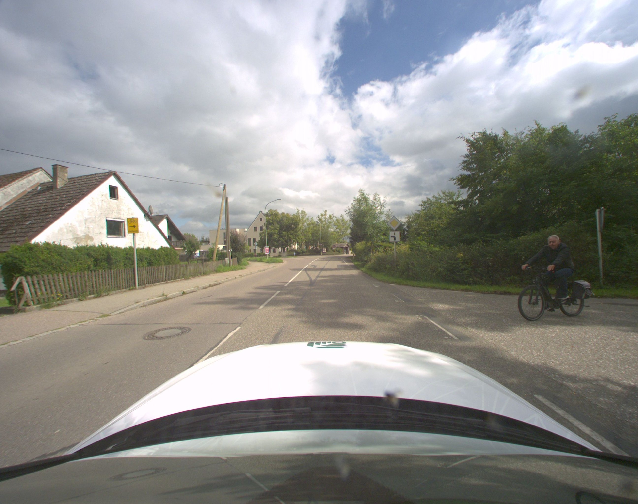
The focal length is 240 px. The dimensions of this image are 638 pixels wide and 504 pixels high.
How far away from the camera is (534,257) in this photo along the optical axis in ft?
17.8

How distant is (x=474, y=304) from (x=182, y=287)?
1059 cm

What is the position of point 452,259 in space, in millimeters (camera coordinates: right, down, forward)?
(5873, 386, 10908)

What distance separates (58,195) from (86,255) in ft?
33.0

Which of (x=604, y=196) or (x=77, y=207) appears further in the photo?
(x=77, y=207)

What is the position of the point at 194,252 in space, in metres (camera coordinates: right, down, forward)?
(-17.55, 0.25, 32.46)

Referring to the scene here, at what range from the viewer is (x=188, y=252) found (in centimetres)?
3217

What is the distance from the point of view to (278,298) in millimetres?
7878

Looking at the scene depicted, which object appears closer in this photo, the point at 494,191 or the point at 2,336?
the point at 2,336

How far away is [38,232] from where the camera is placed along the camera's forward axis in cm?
1235

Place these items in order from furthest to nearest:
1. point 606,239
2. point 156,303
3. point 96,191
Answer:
point 96,191
point 606,239
point 156,303

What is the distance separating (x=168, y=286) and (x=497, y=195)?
1519 cm

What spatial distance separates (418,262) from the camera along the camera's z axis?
11.8 metres

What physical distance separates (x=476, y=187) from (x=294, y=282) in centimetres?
1235

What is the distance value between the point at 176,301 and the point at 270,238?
46.8m

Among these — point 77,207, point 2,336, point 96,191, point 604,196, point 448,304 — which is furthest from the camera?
point 96,191

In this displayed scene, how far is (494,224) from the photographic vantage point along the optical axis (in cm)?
1337

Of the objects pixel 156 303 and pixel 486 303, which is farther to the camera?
pixel 156 303

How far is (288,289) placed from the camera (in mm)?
9790

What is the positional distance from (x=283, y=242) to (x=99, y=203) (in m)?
38.5

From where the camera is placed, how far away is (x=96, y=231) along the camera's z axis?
14.8m

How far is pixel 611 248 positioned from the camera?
32.6 feet

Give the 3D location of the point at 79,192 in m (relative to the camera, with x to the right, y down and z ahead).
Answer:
(-15.20, -3.58, 14.87)
